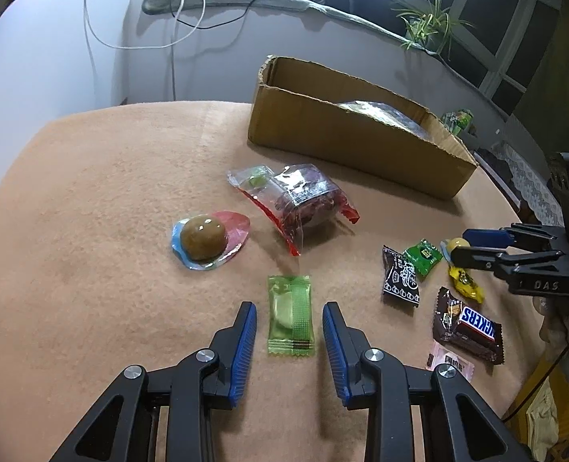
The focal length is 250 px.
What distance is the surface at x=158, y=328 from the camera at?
105 millimeters.
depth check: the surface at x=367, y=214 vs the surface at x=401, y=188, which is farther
The surface at x=401, y=188.
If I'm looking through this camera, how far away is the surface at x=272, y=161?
216 millimeters.
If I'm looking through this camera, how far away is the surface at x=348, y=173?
233 millimeters.
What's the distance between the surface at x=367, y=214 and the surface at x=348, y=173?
54 millimeters.
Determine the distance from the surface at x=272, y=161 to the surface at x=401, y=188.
142 millimeters.
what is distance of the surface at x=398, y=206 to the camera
222 millimeters.
